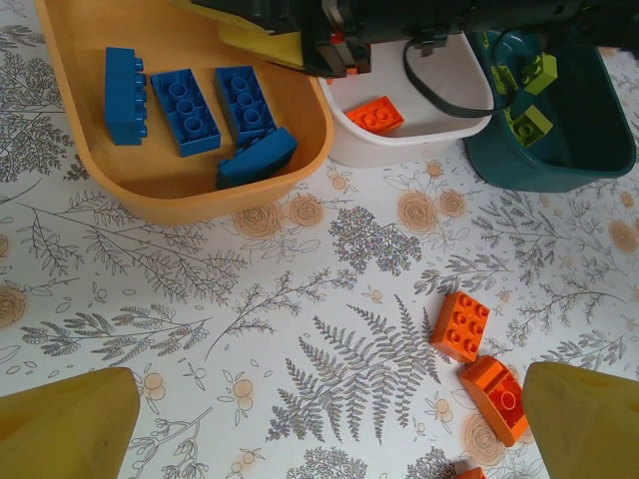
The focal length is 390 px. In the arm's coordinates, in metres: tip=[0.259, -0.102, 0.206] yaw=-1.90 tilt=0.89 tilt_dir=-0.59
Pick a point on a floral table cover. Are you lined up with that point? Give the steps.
Floral table cover: at (270, 326)
Spot straight below the gripper: (243, 395)
Offset right in the picture ≈ 0.017 m
Offset up in the picture ≈ 0.047 m
Picture right, in the arm's axes = (cos(yaw), sin(yaw)) = (cos(-1.90), sin(-1.90)) = (-0.323, -0.946)
Picture up, in the arm's axes = (-sin(yaw), cos(yaw)) = (0.946, -0.323)
Move = offset right × picture right + offset up × picture up = 0.017 × (-0.323, -0.946) + 0.047 × (0.946, -0.323) = (0.039, -0.031) m
Target = tip + move = (0.259, -0.102) + (0.039, -0.031) = (0.298, -0.133) m
Distance to move = √(0.039² + (-0.031)²) = 0.050 m
Lined up (within 0.02 m)? 0.050 ≥ 0.02, so no
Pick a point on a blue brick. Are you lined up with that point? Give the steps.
Blue brick: at (187, 112)
Spot straight below the gripper: (243, 395)
Offset right in the picture ≈ -0.060 m
Offset up in the picture ≈ 0.203 m
Picture right, in the arm's axes = (cos(yaw), sin(yaw)) = (cos(-1.90), sin(-1.90)) = (-0.323, -0.946)
Picture up, in the arm's axes = (-sin(yaw), cos(yaw)) = (0.946, -0.323)
Move = offset right × picture right + offset up × picture up = -0.060 × (-0.323, -0.946) + 0.203 × (0.946, -0.323) = (0.211, -0.009) m
Target = tip + move = (0.259, -0.102) + (0.211, -0.009) = (0.470, -0.111) m
Distance to move = √(0.211² + (-0.009)²) = 0.211 m
Lined up (within 0.02 m)? 0.211 ≥ 0.02, so no
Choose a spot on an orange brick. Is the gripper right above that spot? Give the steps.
Orange brick: at (462, 321)
Spot straight below the gripper: (243, 395)
Offset right in the picture ≈ 0.168 m
Offset up in the picture ≈ 0.054 m
Picture right, in the arm's axes = (cos(yaw), sin(yaw)) = (cos(-1.90), sin(-1.90)) = (-0.323, -0.946)
Picture up, in the arm's axes = (-sin(yaw), cos(yaw)) = (0.946, -0.323)
Move = offset right × picture right + offset up × picture up = 0.168 × (-0.323, -0.946) + 0.054 × (0.946, -0.323) = (-0.003, -0.176) m
Target = tip + move = (0.259, -0.102) + (-0.003, -0.176) = (0.256, -0.278) m
Distance to move = √((-0.003)² + (-0.176)²) = 0.176 m
Lined up (within 0.02 m)? 0.176 ≥ 0.02, so no
